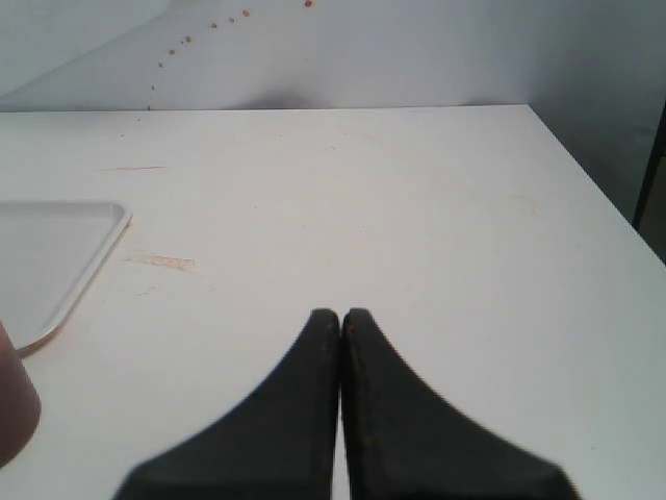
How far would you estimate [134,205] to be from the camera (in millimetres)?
530

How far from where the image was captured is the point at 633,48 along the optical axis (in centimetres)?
70.9

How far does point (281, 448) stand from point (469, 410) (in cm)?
28.1

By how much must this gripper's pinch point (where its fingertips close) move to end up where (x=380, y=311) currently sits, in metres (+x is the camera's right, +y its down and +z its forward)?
(0.035, 0.029, 0.269)

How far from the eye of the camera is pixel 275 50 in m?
0.722

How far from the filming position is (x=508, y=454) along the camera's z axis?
0.197 feet

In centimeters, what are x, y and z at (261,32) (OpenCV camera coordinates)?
(-9.6, -27.0, 70.8)

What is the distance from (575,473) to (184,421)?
223mm

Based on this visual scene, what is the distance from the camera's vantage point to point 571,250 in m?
0.452

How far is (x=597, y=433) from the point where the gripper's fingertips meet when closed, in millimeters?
251

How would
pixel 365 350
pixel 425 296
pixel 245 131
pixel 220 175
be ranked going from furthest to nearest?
1. pixel 245 131
2. pixel 220 175
3. pixel 425 296
4. pixel 365 350

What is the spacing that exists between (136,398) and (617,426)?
292 millimetres

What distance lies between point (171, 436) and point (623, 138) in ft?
2.522

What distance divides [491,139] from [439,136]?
0.214 feet

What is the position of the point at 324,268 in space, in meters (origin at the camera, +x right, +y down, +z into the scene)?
(-0.006, 0.033, 0.436)

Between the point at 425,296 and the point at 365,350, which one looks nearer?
the point at 365,350

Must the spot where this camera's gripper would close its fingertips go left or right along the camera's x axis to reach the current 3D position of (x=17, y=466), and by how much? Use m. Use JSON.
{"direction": "left", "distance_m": 0.177}

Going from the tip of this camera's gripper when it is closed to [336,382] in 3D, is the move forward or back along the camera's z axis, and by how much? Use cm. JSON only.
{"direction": "back", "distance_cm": 2.2}

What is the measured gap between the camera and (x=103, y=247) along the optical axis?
1.508ft

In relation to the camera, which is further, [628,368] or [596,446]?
[628,368]

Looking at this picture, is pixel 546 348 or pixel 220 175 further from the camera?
pixel 220 175

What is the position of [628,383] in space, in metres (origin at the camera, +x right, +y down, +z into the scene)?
(0.189, 0.098, 0.330)

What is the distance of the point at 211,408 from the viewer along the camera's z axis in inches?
12.54

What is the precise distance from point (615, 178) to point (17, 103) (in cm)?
92.7

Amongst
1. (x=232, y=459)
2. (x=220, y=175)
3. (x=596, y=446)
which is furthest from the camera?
(x=220, y=175)

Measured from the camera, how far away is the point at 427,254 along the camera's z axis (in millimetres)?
449

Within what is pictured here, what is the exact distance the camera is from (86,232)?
483 millimetres
